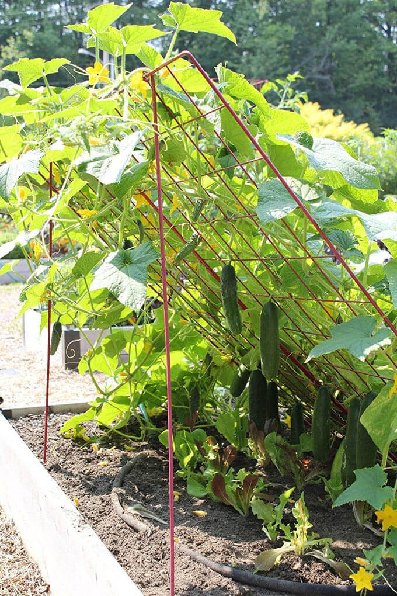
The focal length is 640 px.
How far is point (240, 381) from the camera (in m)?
2.199
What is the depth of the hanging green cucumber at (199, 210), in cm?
157.3
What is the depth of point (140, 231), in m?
1.613
